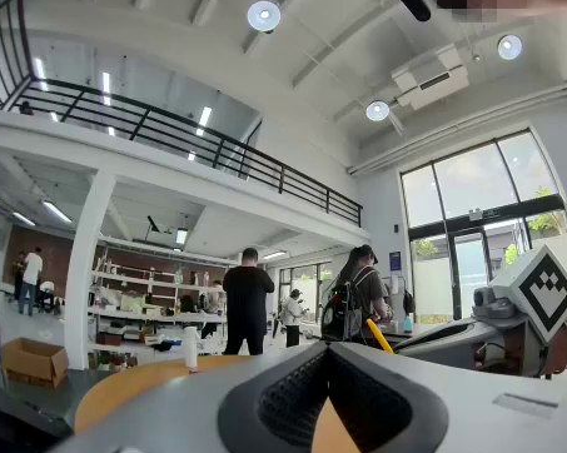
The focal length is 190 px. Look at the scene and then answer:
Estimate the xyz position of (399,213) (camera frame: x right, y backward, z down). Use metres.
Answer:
(2.685, -3.884, -0.376)

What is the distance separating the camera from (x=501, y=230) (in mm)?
2154

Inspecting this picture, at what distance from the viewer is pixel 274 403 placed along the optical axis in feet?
0.186

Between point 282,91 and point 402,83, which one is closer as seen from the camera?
point 402,83

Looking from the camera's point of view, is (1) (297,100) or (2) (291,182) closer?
(2) (291,182)

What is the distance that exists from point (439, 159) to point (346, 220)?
282.6 cm

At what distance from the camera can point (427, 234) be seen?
3367mm

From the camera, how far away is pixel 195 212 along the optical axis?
3.440 metres

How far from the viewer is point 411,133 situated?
3696 millimetres

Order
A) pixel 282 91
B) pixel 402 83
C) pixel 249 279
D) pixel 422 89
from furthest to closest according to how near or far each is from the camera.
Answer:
1. pixel 282 91
2. pixel 402 83
3. pixel 422 89
4. pixel 249 279

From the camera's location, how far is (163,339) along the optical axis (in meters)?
2.131

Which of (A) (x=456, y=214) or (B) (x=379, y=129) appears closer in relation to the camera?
(A) (x=456, y=214)

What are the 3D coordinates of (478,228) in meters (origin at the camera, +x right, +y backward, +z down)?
(3.786, -2.505, -0.100)

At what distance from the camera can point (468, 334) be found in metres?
0.098

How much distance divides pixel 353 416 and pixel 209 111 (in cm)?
509.8

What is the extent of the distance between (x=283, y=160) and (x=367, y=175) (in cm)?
259.8

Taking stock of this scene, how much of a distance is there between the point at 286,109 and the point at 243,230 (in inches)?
112.99

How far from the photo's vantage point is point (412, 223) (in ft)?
12.224

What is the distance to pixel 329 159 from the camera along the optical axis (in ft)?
15.383

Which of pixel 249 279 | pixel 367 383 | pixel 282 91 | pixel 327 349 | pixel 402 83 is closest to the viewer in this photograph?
pixel 367 383

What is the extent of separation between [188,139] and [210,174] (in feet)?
3.269

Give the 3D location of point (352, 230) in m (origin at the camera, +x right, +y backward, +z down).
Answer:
(1.549, -4.092, 0.078)

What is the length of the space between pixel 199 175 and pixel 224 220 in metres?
1.161
